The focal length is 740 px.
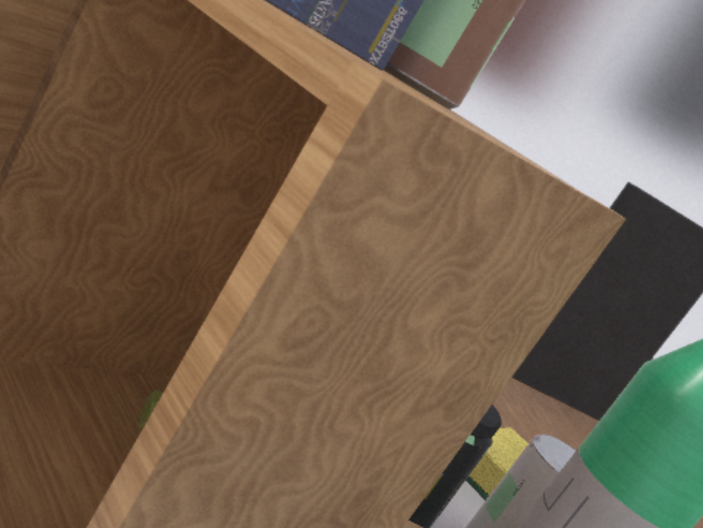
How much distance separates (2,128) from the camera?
41.5cm

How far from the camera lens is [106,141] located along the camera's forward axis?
0.45m

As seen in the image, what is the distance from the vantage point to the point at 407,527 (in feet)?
1.87

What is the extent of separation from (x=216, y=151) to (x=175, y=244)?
0.246 feet

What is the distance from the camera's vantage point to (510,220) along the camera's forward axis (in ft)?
1.06

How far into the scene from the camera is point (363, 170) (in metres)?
0.26

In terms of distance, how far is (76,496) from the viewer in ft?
1.41

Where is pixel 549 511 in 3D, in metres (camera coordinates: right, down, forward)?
(0.141, 0.175, 0.531)

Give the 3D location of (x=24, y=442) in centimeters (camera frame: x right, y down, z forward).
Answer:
(-19.8, 10.8, 44.3)

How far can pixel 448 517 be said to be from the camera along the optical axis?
2.247 feet

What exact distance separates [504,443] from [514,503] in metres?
0.20

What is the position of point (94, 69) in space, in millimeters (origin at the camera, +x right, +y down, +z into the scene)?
(-149, -113, 424)

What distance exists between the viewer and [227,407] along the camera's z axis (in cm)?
28.5

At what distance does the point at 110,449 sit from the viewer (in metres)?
0.48
